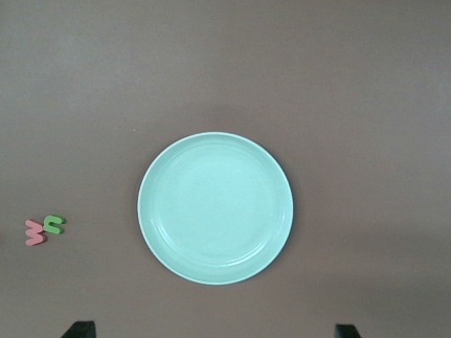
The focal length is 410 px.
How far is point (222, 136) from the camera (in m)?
0.508
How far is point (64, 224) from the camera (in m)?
0.554
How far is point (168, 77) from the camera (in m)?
0.522
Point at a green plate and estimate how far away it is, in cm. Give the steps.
Pixel: (217, 207)
Edge pixels: (137, 208), (293, 208)
Apparent size = 293 - 137 = 156 px
Actual size ~ 20.0 cm
Depth = focal length * actual size / apparent size = 410 * 20.0 / 156 = 52.6 cm
